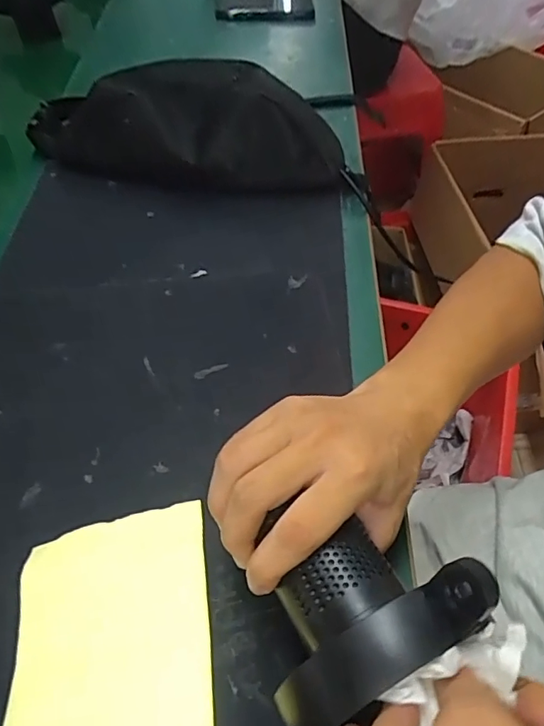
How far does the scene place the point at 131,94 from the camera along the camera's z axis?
0.589 m

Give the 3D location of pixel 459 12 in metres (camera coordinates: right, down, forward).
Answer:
(0.599, -1.038, 1.792)

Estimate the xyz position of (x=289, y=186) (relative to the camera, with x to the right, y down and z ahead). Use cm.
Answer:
(2.2, -16.5, 56.6)

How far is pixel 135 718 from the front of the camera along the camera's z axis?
0.766 feet

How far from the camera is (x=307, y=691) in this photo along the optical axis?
0.548ft

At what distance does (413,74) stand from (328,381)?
4.202ft

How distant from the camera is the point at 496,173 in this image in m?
1.530

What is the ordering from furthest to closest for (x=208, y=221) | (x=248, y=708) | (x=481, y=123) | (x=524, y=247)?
(x=481, y=123), (x=208, y=221), (x=524, y=247), (x=248, y=708)

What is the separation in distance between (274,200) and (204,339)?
0.219 meters

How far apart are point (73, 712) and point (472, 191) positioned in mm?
1627

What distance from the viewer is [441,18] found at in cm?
176.5

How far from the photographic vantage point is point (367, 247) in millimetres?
534

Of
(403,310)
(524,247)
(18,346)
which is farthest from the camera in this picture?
(403,310)

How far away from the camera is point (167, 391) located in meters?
0.388

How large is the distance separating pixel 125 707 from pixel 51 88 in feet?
3.129

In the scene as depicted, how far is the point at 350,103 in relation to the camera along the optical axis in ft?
2.323

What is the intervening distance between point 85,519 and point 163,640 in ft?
0.300

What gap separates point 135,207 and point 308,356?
27.5 cm

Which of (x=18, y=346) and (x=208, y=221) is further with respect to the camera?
(x=208, y=221)

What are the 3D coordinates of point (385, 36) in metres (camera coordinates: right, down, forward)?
(0.268, -0.701, 1.311)

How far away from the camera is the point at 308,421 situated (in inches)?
9.72

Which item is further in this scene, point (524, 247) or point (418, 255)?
point (418, 255)

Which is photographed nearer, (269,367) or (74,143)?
(269,367)
